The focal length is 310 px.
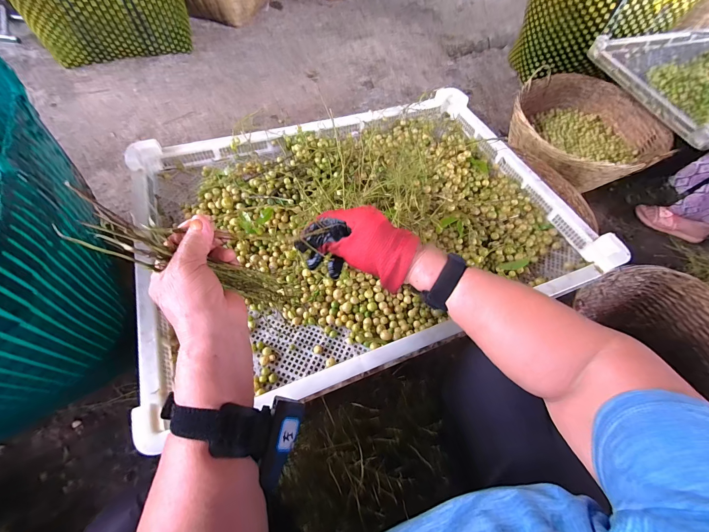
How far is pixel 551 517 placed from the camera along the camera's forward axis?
230 mm

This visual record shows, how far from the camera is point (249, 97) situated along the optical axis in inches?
55.34

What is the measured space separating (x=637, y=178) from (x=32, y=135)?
1741 millimetres

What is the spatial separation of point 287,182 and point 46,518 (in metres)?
0.865

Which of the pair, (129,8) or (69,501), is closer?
(69,501)

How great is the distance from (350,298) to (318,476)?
0.289m

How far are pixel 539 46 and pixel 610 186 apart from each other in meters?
0.897

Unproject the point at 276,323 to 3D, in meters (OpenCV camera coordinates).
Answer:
(-0.128, 0.094, 0.505)

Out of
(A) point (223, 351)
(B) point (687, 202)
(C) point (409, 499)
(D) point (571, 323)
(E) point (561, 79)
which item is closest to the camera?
(A) point (223, 351)

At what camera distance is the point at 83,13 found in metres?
1.284

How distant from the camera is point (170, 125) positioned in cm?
127.8

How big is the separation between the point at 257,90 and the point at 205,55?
17.20 inches

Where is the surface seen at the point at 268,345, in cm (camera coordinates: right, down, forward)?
(-13.5, 12.5, 48.3)

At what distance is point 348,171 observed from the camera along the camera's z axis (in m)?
0.657

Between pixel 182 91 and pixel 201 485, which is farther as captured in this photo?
pixel 182 91

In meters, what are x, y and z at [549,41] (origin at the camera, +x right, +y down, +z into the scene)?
(0.948, -1.091, 1.499)

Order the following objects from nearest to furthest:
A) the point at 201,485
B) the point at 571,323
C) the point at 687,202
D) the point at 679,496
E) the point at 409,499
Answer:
the point at 679,496 → the point at 201,485 → the point at 571,323 → the point at 409,499 → the point at 687,202

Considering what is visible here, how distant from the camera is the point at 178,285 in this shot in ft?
0.851

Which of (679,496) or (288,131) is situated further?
(288,131)

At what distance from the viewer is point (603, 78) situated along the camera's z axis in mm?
1229

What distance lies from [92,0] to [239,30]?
27.60 inches

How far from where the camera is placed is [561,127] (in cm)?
145.0

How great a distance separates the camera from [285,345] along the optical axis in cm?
48.7
